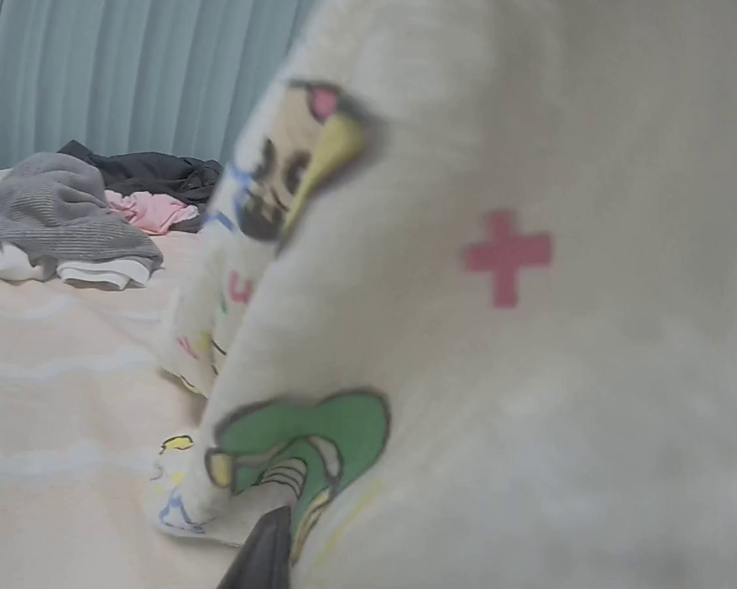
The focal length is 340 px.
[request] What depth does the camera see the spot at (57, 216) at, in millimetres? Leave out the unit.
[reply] 228
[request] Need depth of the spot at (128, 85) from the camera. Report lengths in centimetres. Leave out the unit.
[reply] 97.5
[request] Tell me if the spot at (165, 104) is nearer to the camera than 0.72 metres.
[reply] Nope
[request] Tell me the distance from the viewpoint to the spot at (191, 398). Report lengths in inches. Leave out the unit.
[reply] 6.8
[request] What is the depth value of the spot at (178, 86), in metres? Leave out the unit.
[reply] 1.102
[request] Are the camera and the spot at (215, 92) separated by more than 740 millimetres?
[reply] Yep
